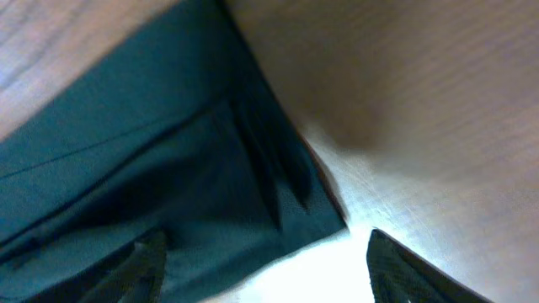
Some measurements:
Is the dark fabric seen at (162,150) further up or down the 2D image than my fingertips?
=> Up.
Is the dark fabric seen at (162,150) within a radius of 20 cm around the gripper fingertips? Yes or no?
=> Yes.
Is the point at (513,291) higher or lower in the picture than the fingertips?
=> Lower.
